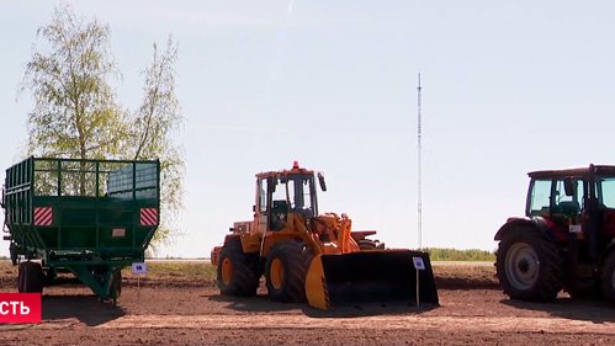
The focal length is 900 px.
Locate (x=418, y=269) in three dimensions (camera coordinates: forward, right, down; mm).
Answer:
(16812, 2052, 1786)

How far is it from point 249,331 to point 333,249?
15.7 ft

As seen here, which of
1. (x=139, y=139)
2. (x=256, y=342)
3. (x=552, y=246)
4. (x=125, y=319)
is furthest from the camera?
(x=139, y=139)

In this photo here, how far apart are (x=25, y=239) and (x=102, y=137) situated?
968 centimetres

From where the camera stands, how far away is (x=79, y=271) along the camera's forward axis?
16.7m

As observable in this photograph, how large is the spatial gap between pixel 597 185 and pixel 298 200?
226 inches

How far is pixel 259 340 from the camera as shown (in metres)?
12.0

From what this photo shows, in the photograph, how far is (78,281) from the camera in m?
18.6

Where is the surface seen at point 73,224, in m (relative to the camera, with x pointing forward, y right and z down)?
(16.68, -4.41, 0.97)

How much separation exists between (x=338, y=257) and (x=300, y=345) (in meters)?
4.92

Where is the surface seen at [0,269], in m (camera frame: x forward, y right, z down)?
(24.67, -8.60, 2.69)

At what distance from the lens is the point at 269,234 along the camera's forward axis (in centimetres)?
1846

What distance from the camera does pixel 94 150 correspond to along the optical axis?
88.4 ft

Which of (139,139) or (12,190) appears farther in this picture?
(139,139)

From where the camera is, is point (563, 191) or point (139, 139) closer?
point (563, 191)

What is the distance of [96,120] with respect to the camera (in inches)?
1062

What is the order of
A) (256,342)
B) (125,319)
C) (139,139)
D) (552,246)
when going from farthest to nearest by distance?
(139,139), (552,246), (125,319), (256,342)

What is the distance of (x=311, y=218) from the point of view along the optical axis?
713 inches

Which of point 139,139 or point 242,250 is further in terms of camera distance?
point 139,139

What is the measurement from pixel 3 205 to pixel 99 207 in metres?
4.11

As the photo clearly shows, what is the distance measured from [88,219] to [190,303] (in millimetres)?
2758

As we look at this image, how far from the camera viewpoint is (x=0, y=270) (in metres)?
24.3

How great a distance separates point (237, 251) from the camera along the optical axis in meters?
19.6
